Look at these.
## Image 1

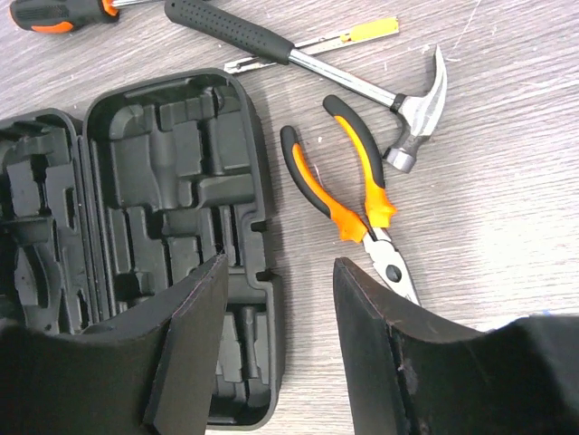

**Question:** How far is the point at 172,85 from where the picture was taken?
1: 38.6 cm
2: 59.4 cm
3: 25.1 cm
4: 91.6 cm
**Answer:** 3

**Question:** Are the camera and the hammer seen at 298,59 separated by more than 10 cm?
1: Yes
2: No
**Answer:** 1

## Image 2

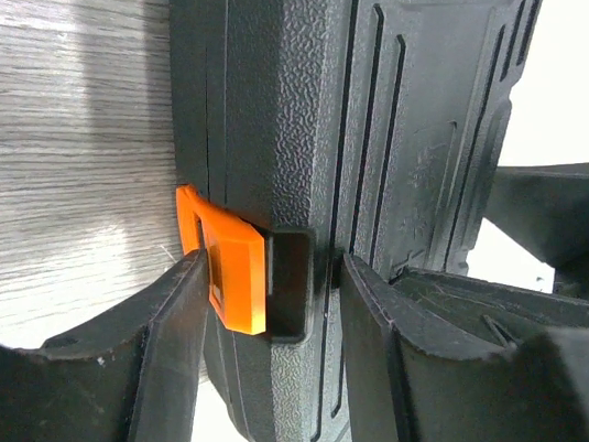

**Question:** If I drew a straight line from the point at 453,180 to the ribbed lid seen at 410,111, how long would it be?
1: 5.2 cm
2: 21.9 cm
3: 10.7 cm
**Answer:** 1

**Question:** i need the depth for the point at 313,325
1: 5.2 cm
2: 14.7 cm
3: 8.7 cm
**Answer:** 2

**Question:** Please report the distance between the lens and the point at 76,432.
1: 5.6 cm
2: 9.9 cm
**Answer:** 1

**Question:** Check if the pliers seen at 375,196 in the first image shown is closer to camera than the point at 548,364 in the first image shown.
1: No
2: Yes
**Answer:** 1

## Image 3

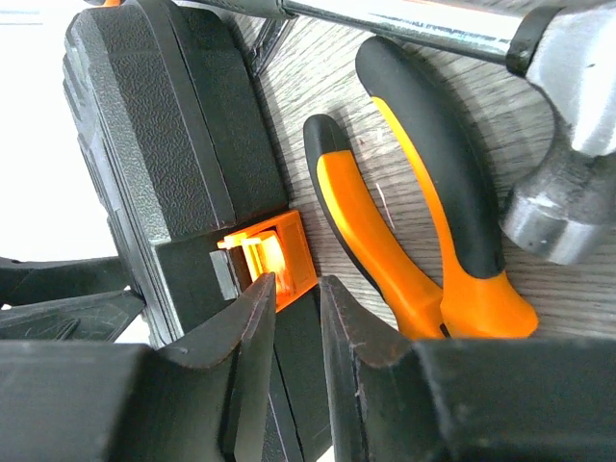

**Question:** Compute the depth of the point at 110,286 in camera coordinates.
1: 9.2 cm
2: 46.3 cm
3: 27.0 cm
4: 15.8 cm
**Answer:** 3

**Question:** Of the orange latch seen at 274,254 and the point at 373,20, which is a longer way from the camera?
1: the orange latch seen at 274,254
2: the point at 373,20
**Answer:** 1

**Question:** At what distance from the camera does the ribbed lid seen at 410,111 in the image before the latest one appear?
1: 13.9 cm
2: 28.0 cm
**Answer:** 1

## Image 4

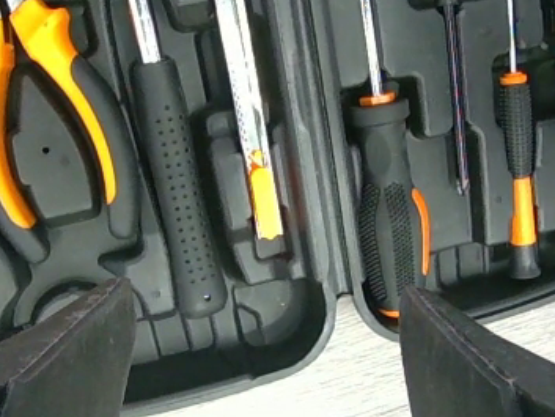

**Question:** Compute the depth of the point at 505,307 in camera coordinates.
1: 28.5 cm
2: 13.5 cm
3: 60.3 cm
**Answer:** 1

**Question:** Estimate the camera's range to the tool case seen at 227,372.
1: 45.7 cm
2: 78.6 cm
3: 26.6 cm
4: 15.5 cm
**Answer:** 3

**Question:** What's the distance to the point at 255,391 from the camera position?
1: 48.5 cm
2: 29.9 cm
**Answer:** 2

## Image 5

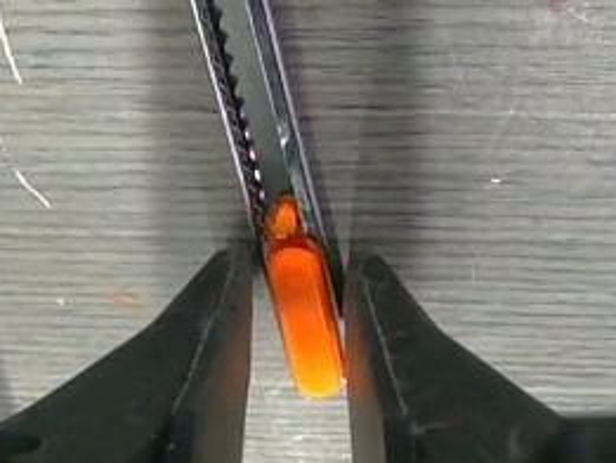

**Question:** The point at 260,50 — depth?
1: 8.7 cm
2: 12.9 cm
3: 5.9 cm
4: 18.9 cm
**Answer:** 2

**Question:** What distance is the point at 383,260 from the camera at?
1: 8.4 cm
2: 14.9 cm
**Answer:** 2

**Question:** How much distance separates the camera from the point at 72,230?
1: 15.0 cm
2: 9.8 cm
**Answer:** 1

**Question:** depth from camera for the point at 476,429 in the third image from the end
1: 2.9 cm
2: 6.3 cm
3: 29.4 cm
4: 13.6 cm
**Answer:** 1

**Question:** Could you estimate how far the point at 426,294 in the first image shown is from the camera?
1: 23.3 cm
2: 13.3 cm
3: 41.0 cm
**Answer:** 1

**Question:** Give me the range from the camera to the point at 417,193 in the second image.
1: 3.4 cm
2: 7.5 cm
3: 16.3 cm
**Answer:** 3

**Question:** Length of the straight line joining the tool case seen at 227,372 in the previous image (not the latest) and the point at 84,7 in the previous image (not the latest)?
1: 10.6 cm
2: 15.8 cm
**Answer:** 2

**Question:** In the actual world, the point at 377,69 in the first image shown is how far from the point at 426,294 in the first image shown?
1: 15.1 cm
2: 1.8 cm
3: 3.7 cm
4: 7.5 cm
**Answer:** 1

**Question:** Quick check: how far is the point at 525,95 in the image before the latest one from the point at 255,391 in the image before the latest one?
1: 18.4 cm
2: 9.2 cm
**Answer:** 1

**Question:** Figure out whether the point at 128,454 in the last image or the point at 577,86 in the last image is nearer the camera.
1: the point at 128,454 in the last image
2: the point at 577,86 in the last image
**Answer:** 1

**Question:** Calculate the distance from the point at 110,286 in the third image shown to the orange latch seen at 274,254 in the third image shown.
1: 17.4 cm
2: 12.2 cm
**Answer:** 1

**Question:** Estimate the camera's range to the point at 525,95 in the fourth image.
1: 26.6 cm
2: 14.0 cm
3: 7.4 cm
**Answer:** 1

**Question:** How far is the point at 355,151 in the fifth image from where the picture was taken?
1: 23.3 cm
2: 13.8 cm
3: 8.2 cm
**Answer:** 2

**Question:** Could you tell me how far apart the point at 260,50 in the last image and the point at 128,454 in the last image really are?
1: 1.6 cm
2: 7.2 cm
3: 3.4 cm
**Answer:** 2

